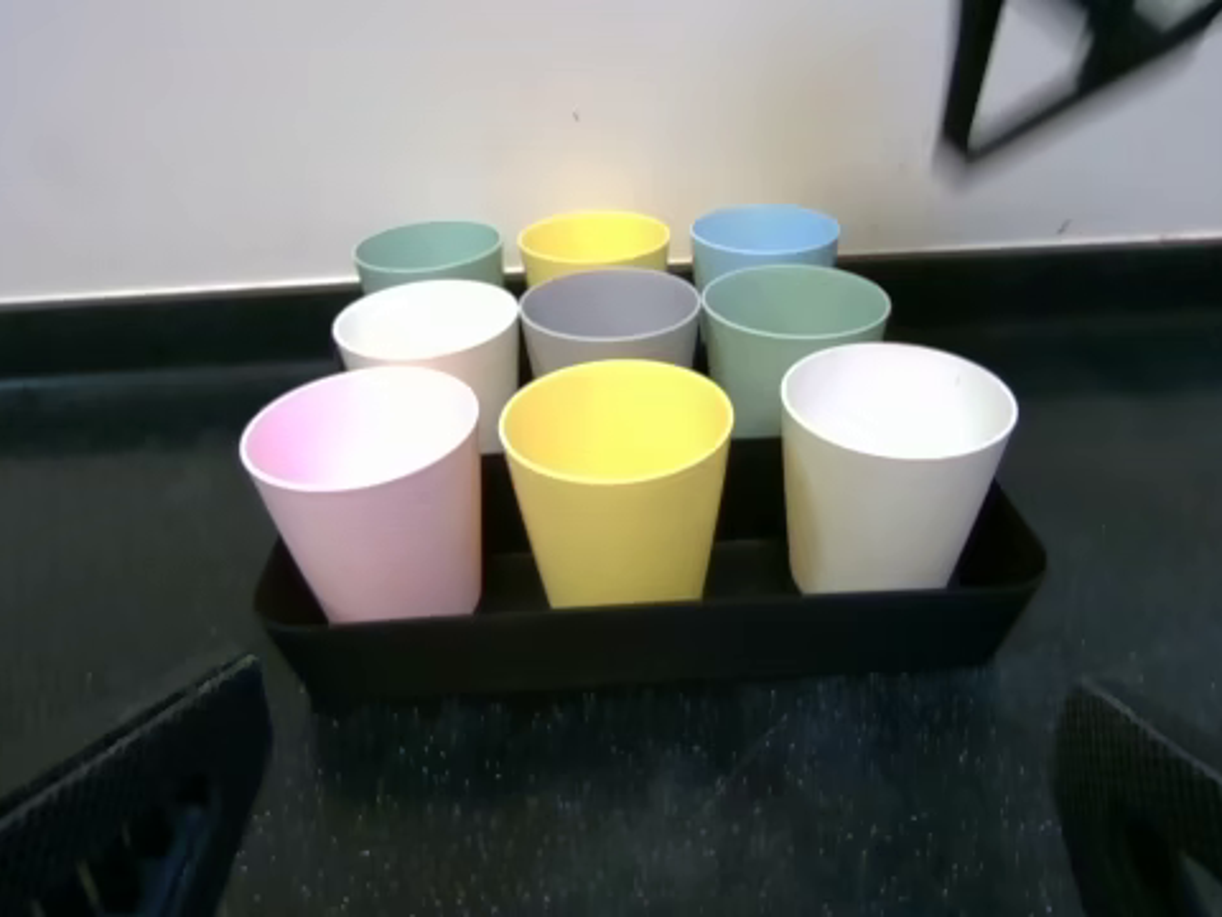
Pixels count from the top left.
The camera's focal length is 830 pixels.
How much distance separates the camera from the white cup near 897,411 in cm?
29.6
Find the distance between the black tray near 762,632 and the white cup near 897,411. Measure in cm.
9.4
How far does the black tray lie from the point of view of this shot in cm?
27.2
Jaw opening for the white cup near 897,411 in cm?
6.7
